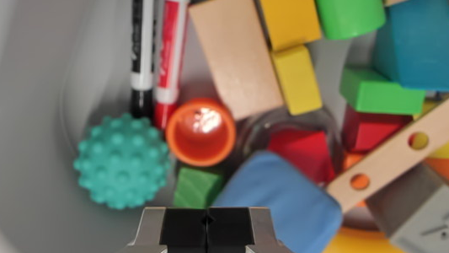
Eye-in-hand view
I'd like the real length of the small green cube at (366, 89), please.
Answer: 5.8 centimetres
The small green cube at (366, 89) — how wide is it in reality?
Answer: 2.4 centimetres
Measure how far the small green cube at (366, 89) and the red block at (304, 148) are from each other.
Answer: 5.9 centimetres
